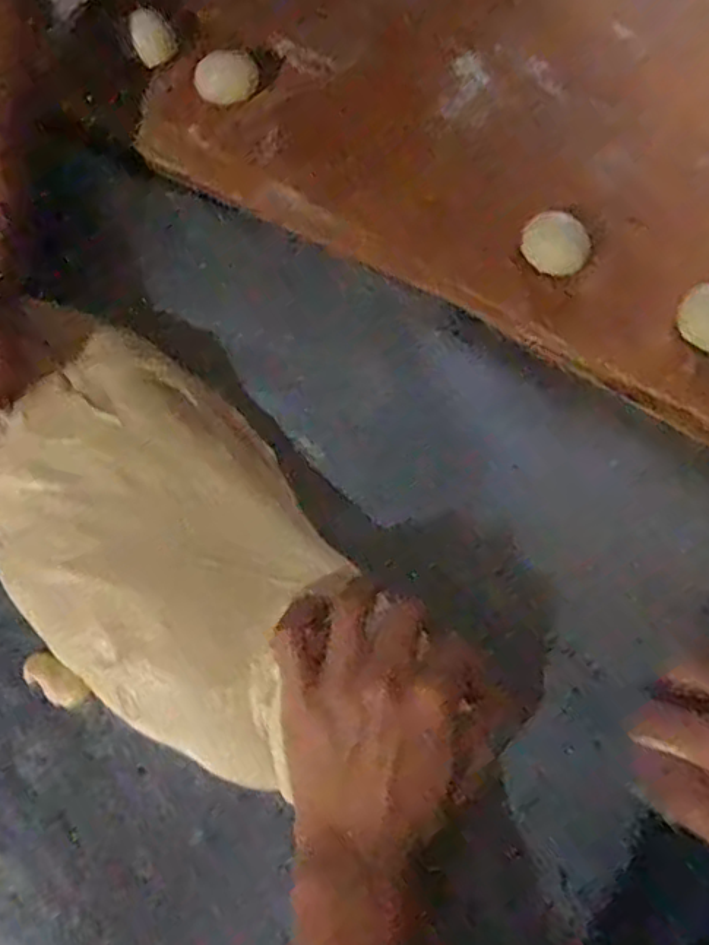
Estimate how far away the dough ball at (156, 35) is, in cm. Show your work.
Edges: (136, 9), (165, 64)
Actual size ≈ 4.8 cm
Size in the image = √((165 − 136)² + (64 − 9)²) = 62 px
Focal length ≈ 810 px
Distance = focal length × actual size / size in the image = 810 × 4.8 / 62 = 62.7 cm
